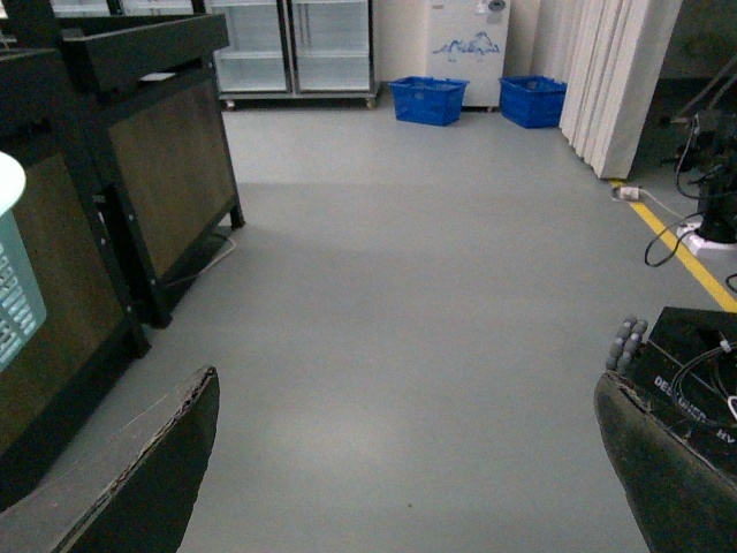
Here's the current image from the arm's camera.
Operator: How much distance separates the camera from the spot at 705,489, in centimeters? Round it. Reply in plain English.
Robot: In this image, the depth of the spot at 705,489 is roughly 7 centimeters.
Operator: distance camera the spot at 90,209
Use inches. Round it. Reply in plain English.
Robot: In this image, the depth of the spot at 90,209 is roughly 39 inches.
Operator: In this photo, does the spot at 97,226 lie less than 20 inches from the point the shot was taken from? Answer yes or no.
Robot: No.
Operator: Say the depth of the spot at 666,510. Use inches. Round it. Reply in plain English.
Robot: The distance from the camera to the spot at 666,510 is 3 inches.
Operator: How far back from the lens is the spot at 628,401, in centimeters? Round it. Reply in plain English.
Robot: The range from the camera to the spot at 628,401 is 9 centimeters.
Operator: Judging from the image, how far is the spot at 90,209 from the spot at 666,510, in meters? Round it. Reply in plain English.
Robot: distance from the spot at 90,209 to the spot at 666,510 is roughly 1.14 meters
